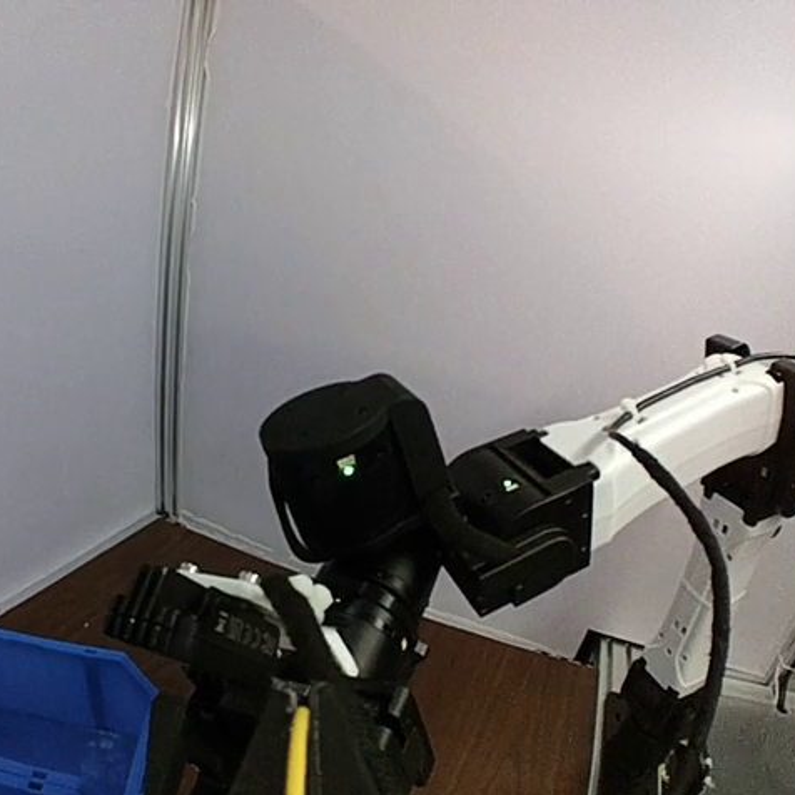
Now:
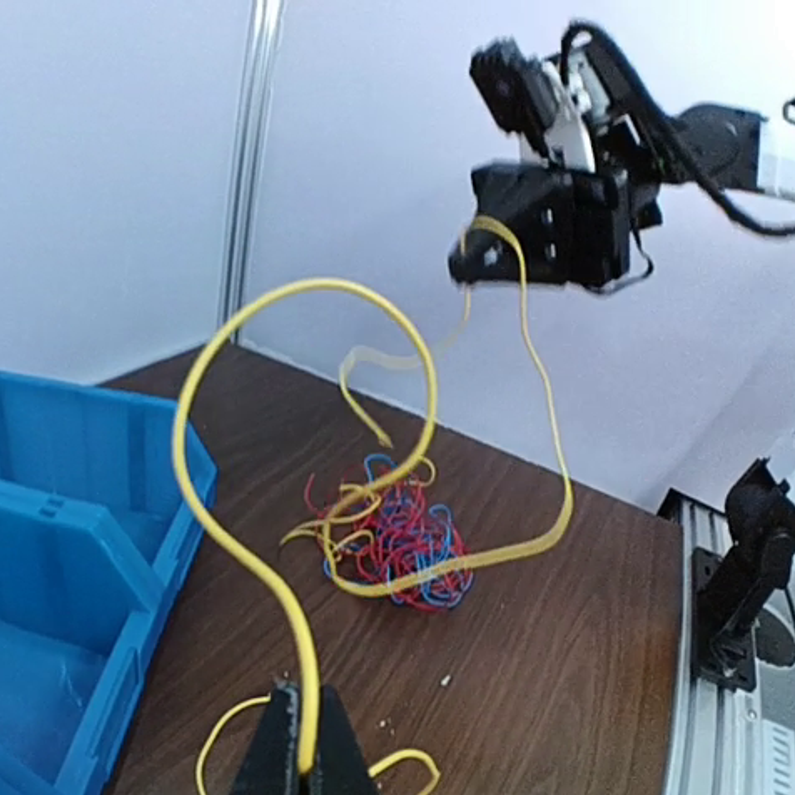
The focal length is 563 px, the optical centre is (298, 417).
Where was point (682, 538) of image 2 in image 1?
[597, 681]
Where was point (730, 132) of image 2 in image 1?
moved
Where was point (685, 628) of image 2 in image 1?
[592, 778]
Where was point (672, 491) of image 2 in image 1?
[590, 632]
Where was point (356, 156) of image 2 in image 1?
[272, 345]
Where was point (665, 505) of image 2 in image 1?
[584, 646]
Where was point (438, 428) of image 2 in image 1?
hidden
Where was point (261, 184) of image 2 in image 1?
[185, 368]
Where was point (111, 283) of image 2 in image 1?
[51, 488]
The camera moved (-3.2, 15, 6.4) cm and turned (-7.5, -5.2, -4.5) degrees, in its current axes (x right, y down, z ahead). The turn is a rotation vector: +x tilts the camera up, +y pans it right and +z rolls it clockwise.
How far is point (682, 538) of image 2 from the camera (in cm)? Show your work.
Match in image 1: (597, 681)
Lens distortion: too large to triangulate
Estimated depth ≈ 53.4 cm
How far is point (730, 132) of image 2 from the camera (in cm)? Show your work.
Match in image 1: it moved, so can't triangulate
Estimated depth ≈ 25.1 cm
